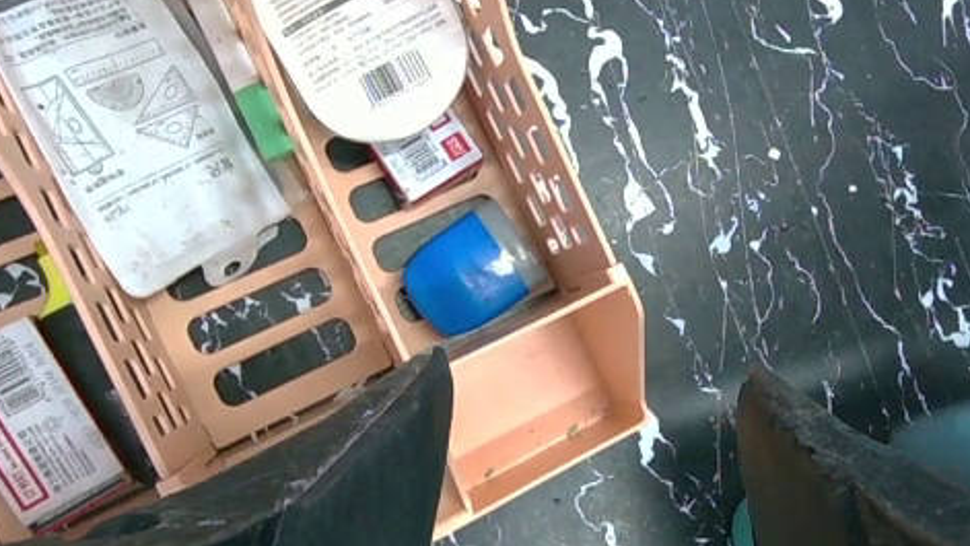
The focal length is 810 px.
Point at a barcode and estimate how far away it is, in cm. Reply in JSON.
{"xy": [404, 71], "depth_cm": 31.7}
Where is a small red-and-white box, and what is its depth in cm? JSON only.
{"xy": [433, 159], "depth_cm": 34.2}
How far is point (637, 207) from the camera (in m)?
0.391
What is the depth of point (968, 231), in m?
0.448
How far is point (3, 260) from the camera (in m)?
0.305
